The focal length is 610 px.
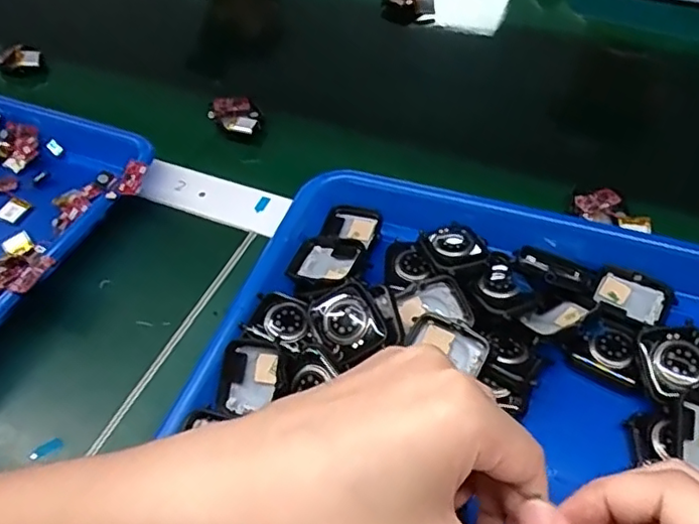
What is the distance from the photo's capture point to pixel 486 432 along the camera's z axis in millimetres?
182

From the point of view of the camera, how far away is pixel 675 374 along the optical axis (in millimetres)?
302

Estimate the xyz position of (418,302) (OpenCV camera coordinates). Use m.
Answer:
(0.039, 0.023, 0.342)

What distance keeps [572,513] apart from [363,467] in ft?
0.26

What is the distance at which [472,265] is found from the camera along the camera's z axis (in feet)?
1.15

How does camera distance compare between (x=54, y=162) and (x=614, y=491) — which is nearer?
(x=614, y=491)

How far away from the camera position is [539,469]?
0.20 m

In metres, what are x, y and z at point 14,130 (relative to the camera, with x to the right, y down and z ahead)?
(-0.279, -0.109, 0.508)

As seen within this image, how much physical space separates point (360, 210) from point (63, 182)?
0.805ft

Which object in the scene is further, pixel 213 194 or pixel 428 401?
pixel 213 194

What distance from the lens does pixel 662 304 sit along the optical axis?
0.35 metres

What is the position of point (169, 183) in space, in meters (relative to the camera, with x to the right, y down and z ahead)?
(-0.137, -0.059, 0.464)

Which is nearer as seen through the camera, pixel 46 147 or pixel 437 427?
pixel 437 427

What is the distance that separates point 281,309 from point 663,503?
0.673 ft

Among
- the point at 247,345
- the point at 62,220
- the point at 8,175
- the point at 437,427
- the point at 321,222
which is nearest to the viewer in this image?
the point at 437,427

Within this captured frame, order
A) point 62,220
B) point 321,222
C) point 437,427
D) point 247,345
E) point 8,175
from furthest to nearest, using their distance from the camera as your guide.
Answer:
point 8,175
point 62,220
point 321,222
point 247,345
point 437,427

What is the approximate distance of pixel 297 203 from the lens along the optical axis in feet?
1.28

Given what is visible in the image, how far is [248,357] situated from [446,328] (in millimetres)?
106

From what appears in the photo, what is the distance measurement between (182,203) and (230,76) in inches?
40.66

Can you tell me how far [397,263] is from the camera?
1.215 ft

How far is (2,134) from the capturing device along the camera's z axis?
515 mm

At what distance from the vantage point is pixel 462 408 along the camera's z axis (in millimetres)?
179
